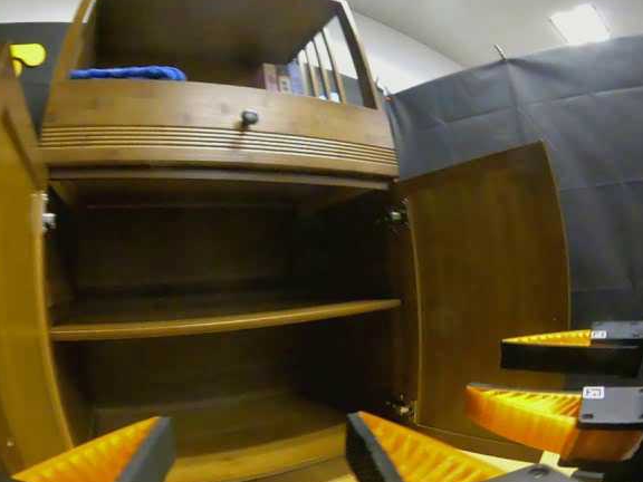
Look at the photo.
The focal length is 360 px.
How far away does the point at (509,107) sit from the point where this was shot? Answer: Around 0.969 m.
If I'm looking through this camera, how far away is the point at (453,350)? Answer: Around 0.484 m.
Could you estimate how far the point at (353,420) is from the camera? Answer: Around 0.129 m.
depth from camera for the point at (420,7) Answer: Around 2.046 m.
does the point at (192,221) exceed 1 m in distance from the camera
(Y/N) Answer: N.
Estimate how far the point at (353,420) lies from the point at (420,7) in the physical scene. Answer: Around 2.907 m.
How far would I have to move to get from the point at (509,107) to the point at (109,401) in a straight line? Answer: Around 1.440 m.
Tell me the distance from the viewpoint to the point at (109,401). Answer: Around 0.609 m.
